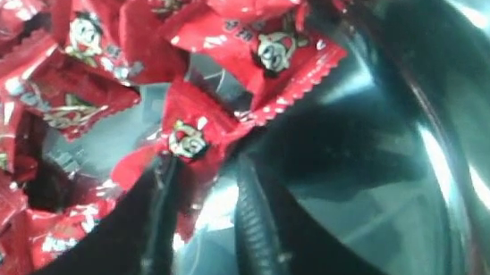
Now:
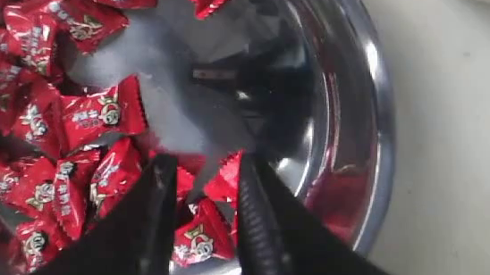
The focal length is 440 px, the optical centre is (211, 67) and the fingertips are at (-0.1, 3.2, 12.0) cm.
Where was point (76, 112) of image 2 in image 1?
[49, 235]
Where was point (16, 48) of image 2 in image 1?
out of view
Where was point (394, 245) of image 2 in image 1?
out of view
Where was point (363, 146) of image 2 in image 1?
out of view
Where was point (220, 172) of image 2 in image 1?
out of view
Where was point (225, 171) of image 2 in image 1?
out of view
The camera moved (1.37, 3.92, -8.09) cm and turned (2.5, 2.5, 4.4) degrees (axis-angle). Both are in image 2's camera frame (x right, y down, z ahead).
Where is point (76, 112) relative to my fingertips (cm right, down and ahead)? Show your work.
In image 1: (49, 235)
Lens distortion: small
Without the rotation = (49, 235) rotated by (-2.5, -2.5, -4.4) degrees = (38, 274)
Disparity in y = 274 - 112 = 162 px
Pixels from centre = 274 - 67 = 207 px
Depth = (focal length · move down - pixels from centre · move ahead) / disparity = (440 · 3.92 - 207 · (-8.09)) / 162 = (1724.8 - (-1674.63)) / 162 = 3399.43 / 162 = 21.0 cm
Right of the camera = (x - centre x) · depth / focal length = (76 - 211) · 21.0 / 440 = -6.4 cm
Down from the camera = (y - centre y) · depth / focal length = (112 - 67) · 21.0 / 440 = 2.1 cm
Offset = (right, down, depth) - fingertips = (-6.4, 2.1, 21.0) - (-0.1, 3.2, 12.0) = (-6.3, -1.1, 9.0) cm
Would closing now pinch that exact spot? no
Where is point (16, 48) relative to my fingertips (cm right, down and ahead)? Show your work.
In image 1: out of view, so can't triangulate
Depth by eye ≈ 20.9 cm
Right of the camera = (x - centre x) · depth / focal length = (16 - 211) · 20.9 / 440 = -9.3 cm
Down from the camera = (y - centre y) · depth / focal length = (48 - 67) · 20.9 / 440 = -0.9 cm
Offset = (right, down, depth) - fingertips = (-9.3, -0.9, 20.9) - (-0.1, 3.2, 12.0) = (-9.2, -4.1, 8.9) cm
Would closing now pinch that exact spot? no
